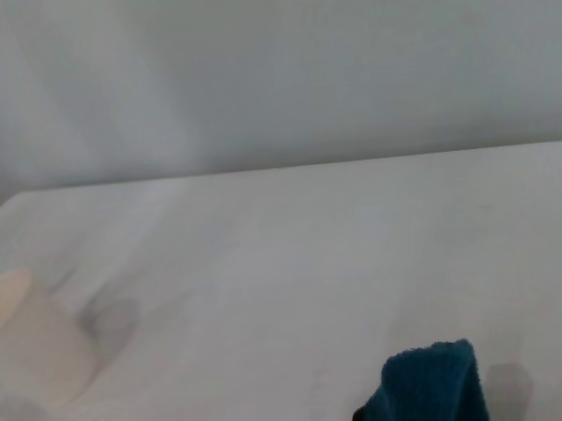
**For the surface at [117, 274] and the surface at [204, 300], whose distance to the camera is larger?**
The surface at [117, 274]

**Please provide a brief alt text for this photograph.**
A pale object and a dark blue fabric-like item appear on a plain white surface.

**At what distance from the camera does the white paper cup located at [36, 347] appear in cm? Roughly is fine. Spell it out.**
Thirty-four centimetres

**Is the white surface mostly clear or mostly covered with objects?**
The white surface is mostly clear.

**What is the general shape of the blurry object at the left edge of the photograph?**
It appears roughly cylindrical, similar to a cup.

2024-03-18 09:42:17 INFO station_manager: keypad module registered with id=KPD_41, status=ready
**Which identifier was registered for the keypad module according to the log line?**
The keypad module was registered with the identifier KPD_41.

**Tell me how far into the scene the surface at [129, 139] sits, measured from the camera. Answer in cm. Roughly is fine. Spell it out.**
Fifty-eight centimetres

